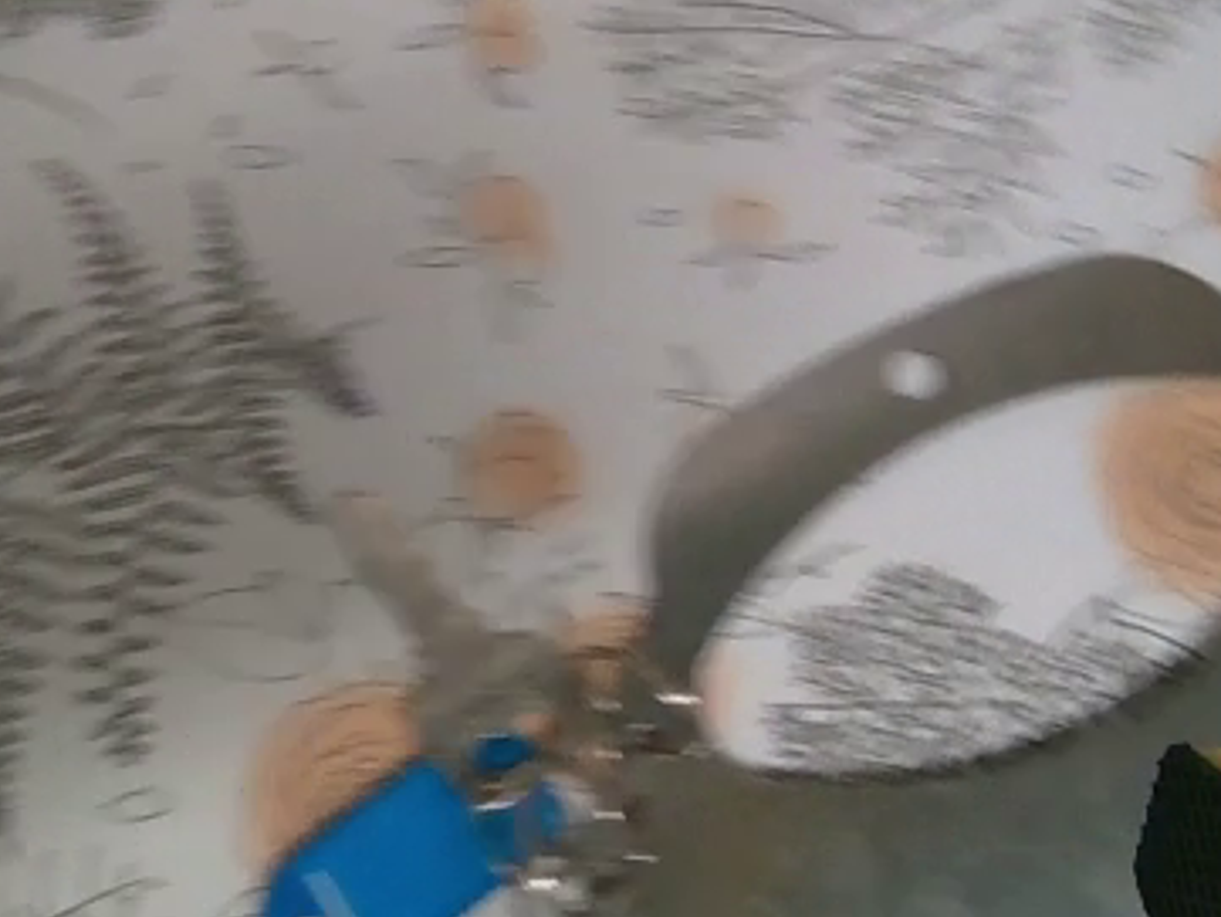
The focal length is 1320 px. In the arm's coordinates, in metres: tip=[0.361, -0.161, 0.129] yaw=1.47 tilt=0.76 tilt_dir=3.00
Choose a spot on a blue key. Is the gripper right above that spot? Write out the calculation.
Blue key: pixel (383, 874)
Where the gripper would land: (468, 786)
Offset right in the picture: about -0.013 m
Offset up in the picture: about -0.012 m
Picture right, in the arm's axes = (cos(yaw), sin(yaw)) = (cos(1.47), sin(1.47)) = (0.101, 0.995)
Picture up, in the arm's axes = (-sin(yaw), cos(yaw)) = (-0.995, 0.101)
Move = offset right * picture right + offset up * picture up = -0.013 * (0.101, 0.995) + (-0.012) * (-0.995, 0.101) = (0.011, -0.014) m
New position = tip + move = (0.361, -0.161) + (0.011, -0.014) = (0.372, -0.175) m
Length of the move = sqrt(0.011^2 + (-0.014)^2) = 0.018 m
Lined up (within 0.02 m)? 0.018 < 0.02, so yes
